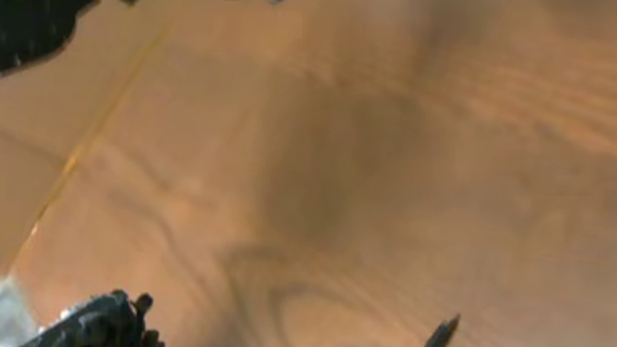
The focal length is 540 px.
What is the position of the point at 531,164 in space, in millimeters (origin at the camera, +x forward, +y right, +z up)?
(391, 168, 6)

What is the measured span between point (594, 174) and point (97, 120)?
0.827 meters

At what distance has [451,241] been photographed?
0.413 metres

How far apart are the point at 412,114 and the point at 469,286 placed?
174mm

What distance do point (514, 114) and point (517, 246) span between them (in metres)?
0.110

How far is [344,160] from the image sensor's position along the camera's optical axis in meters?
0.530

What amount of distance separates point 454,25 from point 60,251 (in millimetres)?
662

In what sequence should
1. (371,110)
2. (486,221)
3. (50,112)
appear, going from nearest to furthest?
1. (486,221)
2. (371,110)
3. (50,112)

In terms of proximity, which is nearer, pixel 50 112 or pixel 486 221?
pixel 486 221

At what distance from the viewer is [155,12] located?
0.958 metres

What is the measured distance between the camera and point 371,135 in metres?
0.519

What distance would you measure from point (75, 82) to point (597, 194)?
0.830m

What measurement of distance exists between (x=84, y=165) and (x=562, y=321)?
803 mm

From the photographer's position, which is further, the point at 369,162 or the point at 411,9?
the point at 411,9

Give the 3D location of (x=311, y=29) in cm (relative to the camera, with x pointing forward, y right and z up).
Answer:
(66.7, 0.4, 17.9)

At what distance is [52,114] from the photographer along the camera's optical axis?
924 mm

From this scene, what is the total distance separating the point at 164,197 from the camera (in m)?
0.728

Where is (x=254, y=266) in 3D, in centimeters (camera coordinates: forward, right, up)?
(55.6, -5.0, -9.0)

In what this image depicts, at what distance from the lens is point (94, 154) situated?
0.932 metres

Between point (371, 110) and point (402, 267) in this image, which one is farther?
point (371, 110)

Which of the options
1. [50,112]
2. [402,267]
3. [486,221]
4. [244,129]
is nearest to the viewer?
[486,221]

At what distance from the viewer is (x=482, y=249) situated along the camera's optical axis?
391mm

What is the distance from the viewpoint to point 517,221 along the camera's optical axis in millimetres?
381
